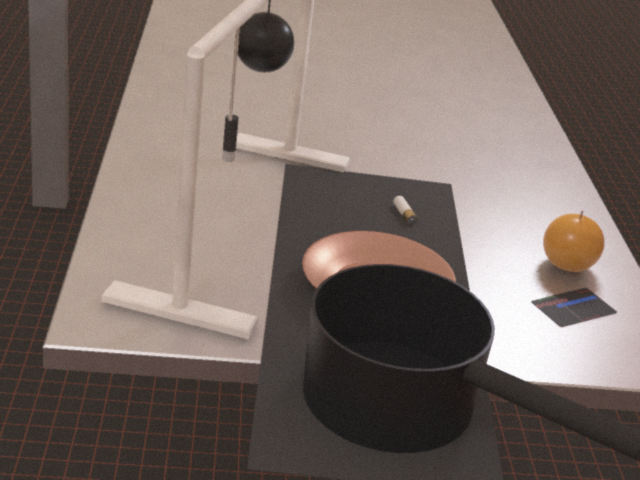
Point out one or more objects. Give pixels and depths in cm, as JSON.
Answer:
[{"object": "card", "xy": [573, 307], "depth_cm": 119.0}, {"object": "ball", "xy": [265, 42], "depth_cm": 113.9}]

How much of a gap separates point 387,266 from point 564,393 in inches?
8.90

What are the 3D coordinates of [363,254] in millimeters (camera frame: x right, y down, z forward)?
(50, 17, 1218)

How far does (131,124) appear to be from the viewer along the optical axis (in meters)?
1.463

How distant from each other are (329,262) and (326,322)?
0.559ft

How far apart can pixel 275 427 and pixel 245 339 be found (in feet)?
0.445

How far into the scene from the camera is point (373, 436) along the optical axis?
93.6 cm

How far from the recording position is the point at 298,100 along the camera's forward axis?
1387 millimetres

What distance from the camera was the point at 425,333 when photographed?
3.488 ft

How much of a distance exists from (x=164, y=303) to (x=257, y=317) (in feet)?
0.316

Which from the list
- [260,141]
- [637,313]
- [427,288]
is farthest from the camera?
[260,141]

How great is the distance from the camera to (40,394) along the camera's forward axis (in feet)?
6.331

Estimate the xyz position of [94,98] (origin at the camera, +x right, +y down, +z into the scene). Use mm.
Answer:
(-659, -413, 3078)

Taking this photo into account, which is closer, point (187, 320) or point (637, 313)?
point (187, 320)

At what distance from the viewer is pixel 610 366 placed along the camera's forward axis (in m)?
1.101

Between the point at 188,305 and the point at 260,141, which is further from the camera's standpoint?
the point at 260,141

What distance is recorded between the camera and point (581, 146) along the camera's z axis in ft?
10.514

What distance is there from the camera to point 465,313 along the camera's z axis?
3.348 ft
